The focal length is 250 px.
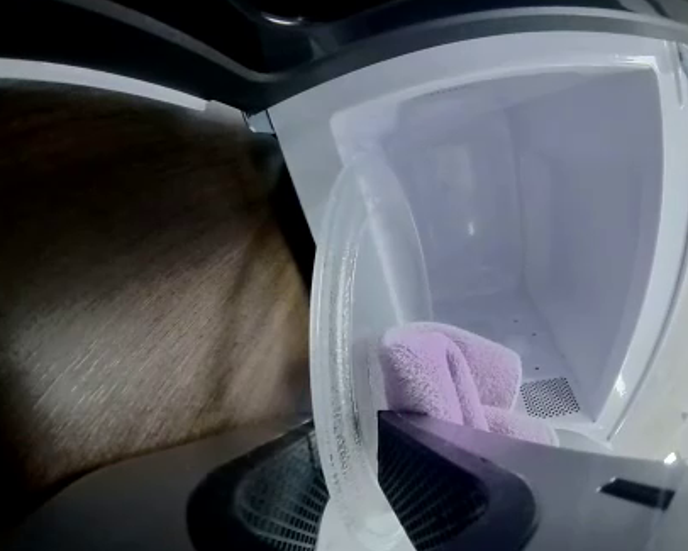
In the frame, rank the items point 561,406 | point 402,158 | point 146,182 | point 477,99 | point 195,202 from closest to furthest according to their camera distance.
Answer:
point 146,182 → point 195,202 → point 561,406 → point 477,99 → point 402,158

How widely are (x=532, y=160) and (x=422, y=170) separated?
15.1cm

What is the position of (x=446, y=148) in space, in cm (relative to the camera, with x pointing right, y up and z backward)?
(14.3, 18.2, -33.0)

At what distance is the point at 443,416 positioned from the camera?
0.309 feet

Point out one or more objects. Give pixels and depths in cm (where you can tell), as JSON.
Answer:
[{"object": "clear glass turntable plate", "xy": [343, 360]}, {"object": "folded purple cloth", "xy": [449, 373], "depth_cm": 10.7}]

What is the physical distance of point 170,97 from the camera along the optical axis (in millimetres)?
70

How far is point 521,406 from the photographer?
212mm

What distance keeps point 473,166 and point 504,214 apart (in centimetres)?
8.4

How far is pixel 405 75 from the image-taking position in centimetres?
9.7

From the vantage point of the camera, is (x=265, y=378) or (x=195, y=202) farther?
(x=265, y=378)

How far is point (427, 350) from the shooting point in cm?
10.3

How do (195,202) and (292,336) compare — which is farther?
(292,336)

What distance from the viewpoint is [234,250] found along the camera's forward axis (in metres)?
0.113

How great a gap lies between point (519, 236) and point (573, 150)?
6.44 inches

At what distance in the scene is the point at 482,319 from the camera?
0.347m

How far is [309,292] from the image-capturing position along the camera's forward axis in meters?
0.173

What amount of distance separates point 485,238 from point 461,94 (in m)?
0.209

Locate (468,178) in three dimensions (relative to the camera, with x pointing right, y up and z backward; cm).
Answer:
(17.9, 14.2, -33.8)
